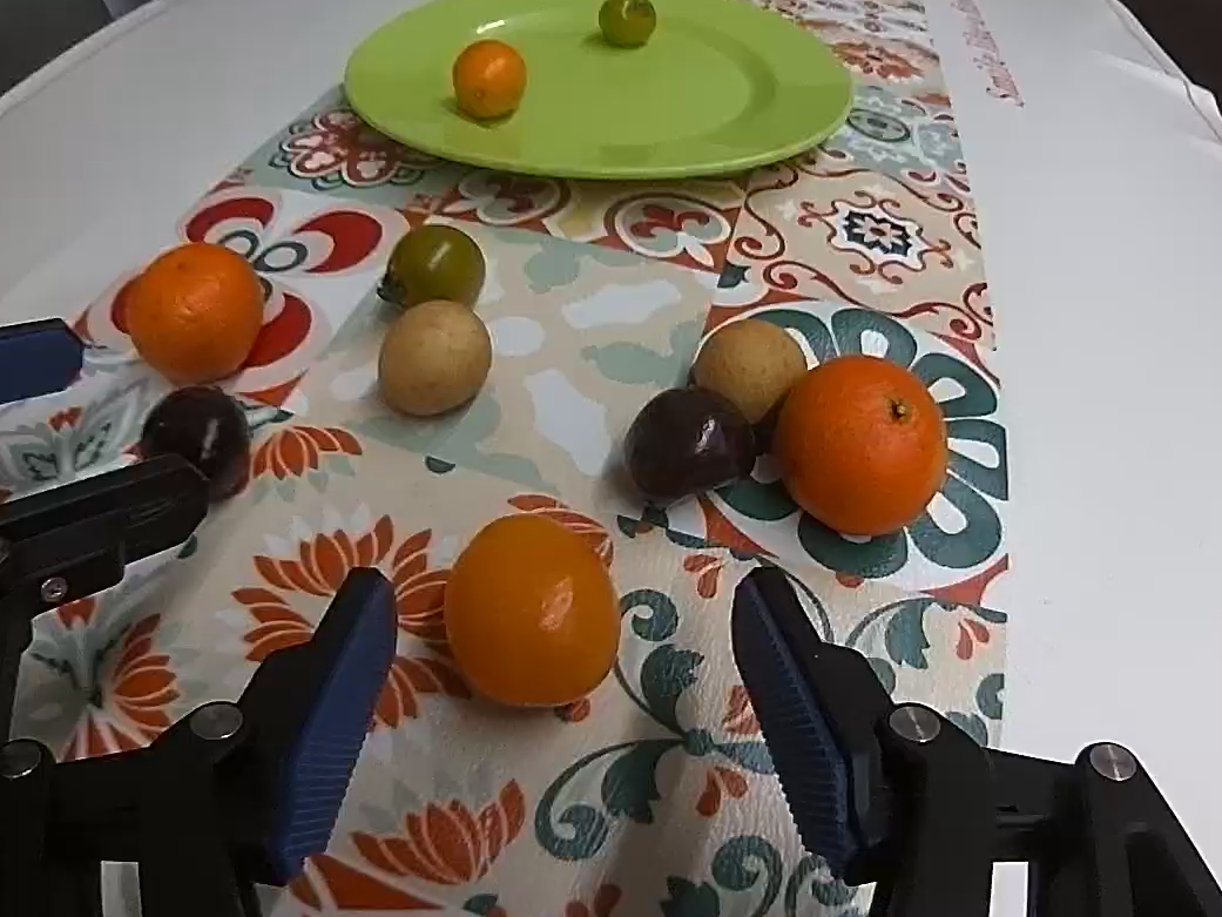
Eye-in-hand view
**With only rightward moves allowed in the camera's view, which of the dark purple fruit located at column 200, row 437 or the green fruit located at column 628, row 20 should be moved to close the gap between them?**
The dark purple fruit.

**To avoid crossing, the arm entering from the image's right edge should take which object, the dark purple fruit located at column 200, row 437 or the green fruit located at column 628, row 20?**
The green fruit.

